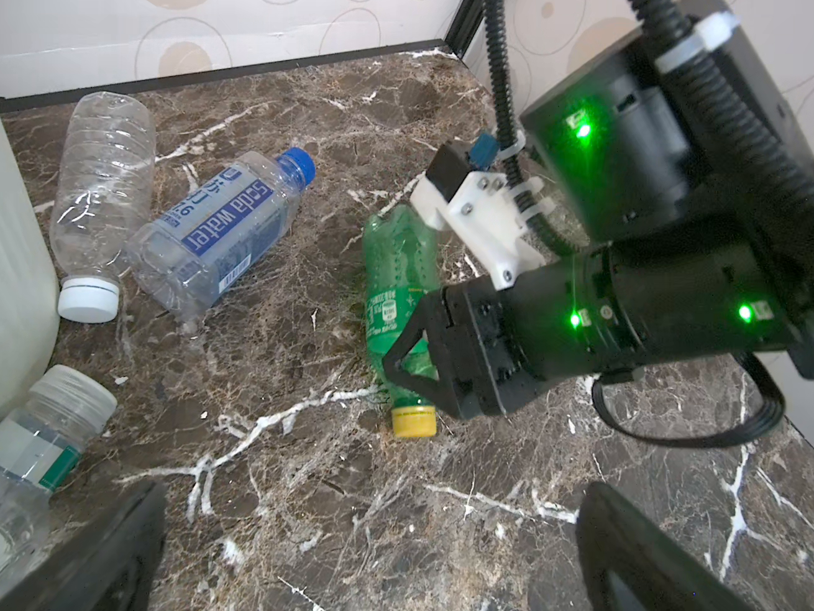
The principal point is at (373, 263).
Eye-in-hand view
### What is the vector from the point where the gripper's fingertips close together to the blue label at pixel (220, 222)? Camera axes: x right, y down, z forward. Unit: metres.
(-0.101, -0.080, 0.189)

